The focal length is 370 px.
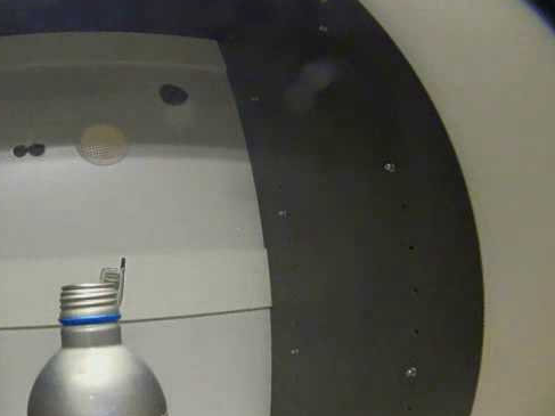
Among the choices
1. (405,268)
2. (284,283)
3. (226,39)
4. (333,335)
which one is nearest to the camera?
(405,268)

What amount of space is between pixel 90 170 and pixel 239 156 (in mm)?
176

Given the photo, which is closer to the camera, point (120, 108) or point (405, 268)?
point (405, 268)

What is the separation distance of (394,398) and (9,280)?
1.141ft

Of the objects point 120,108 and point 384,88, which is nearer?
point 384,88

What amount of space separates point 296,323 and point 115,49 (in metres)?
0.437

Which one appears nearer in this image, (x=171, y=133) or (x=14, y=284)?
(x=14, y=284)

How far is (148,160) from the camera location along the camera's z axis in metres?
0.379

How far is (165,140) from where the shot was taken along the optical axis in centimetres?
39.8

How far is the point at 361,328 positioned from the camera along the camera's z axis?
27.2 cm

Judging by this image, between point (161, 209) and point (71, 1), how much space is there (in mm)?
323

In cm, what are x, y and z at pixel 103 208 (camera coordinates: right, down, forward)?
(-17.2, -0.3, 33.4)

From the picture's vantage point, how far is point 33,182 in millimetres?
307

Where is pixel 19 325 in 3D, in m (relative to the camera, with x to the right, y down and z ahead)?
(-0.224, 0.117, 0.248)

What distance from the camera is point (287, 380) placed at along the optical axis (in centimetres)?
34.7

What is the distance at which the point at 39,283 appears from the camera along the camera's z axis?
271mm

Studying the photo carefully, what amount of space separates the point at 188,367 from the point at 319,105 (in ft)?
1.005

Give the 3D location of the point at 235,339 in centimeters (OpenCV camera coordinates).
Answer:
(-3.8, 15.2, 35.7)

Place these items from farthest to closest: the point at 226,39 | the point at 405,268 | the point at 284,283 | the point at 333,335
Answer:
1. the point at 226,39
2. the point at 284,283
3. the point at 333,335
4. the point at 405,268

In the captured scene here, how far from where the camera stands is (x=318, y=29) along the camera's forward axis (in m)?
0.294

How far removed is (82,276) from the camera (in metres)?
0.295

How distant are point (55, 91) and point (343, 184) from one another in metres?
0.335

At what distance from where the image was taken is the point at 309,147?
0.336 m
